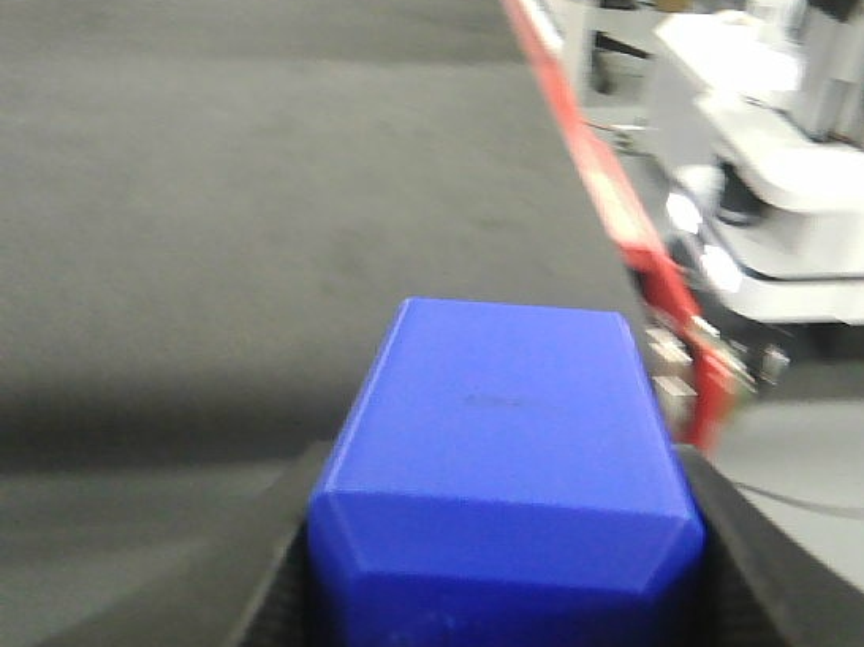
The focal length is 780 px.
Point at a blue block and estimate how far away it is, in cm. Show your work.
Pixel: (504, 519)
Edges: (310, 504), (692, 504)
Span in the image = 692 - 310 = 382 px
True span ~ 4.4 cm
Depth = focal length * true span / span in the image = 780 * 4.4 / 382 = 9.0 cm
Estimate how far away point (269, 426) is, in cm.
49.9
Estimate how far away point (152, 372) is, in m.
0.495
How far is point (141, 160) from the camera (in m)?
0.723
